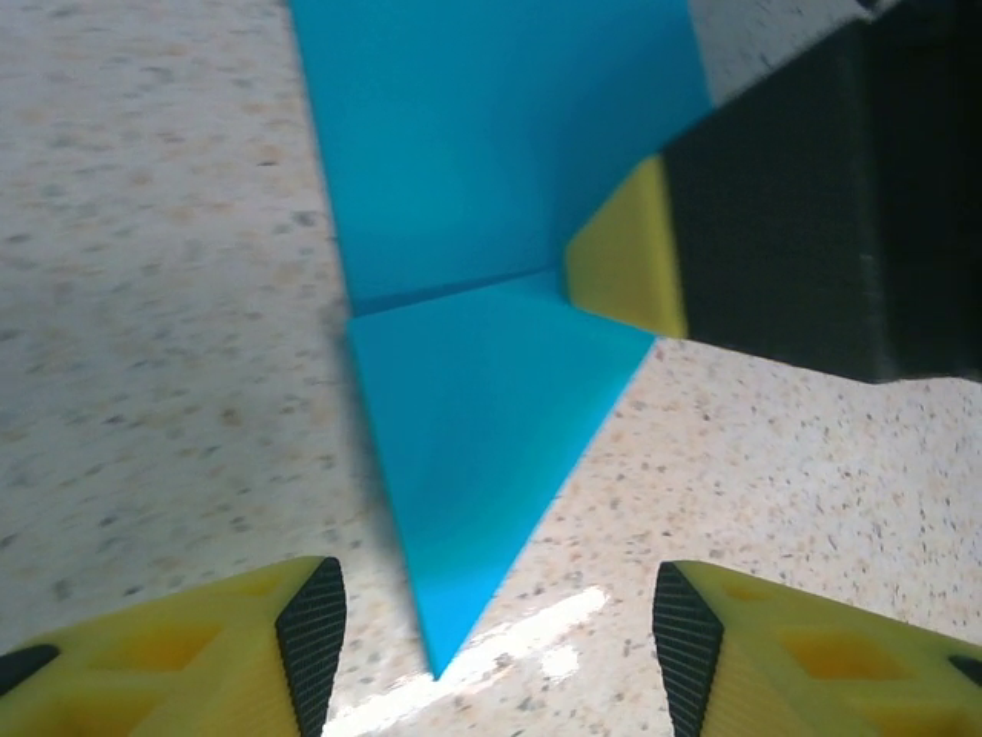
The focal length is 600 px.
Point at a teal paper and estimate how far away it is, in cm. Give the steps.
Pixel: (493, 383)
Opposite edges: (363, 390), (547, 506)
Size in the image = √((547 − 363)² + (506 − 390)²) = 218 px
True size ≈ 6.2 cm
Depth = focal length × true size / size in the image = 600 × 6.2 / 218 = 17.1 cm
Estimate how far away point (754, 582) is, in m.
0.078
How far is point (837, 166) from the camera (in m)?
0.097
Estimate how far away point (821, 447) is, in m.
0.221
